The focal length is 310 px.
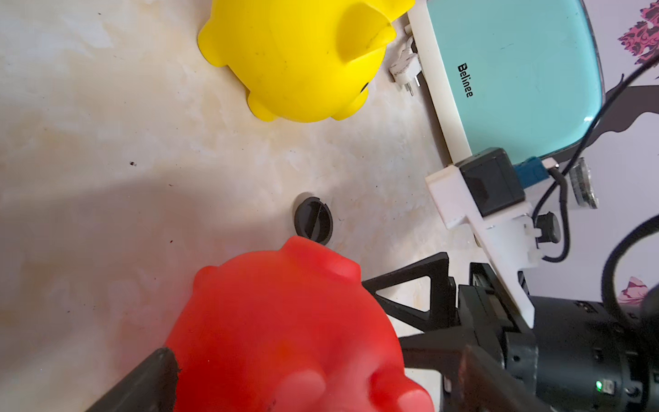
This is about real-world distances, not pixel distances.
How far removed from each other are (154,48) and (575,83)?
44.8 centimetres

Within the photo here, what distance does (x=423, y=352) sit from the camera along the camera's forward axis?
0.527 feet

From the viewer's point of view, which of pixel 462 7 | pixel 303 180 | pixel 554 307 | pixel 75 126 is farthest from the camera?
pixel 462 7

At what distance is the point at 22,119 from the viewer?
12.7 cm

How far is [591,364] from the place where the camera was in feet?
0.564

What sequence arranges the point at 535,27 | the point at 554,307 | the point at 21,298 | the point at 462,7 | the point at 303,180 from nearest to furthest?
the point at 21,298 → the point at 554,307 → the point at 303,180 → the point at 535,27 → the point at 462,7

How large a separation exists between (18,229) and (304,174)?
6.88 inches

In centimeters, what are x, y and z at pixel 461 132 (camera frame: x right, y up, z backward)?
(18.7, 10.0, -44.4)

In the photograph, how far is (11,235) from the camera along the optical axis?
0.120 m

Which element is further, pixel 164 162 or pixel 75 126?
pixel 164 162

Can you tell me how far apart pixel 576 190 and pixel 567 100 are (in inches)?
4.98

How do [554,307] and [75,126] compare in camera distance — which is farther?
[554,307]

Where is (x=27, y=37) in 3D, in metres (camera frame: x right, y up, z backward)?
(-0.141, 0.074, -0.133)

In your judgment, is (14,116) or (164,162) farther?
(164,162)

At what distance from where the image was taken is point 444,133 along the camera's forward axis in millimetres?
453

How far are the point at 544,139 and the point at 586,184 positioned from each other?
0.291ft

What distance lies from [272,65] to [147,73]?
0.074 m

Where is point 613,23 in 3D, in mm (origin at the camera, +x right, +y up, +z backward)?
(445, 270, -494)

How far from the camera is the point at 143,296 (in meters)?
0.153

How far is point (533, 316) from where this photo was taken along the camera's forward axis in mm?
182

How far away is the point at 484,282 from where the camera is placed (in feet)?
0.760

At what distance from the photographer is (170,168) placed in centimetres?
17.3

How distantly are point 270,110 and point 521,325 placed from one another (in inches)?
7.63
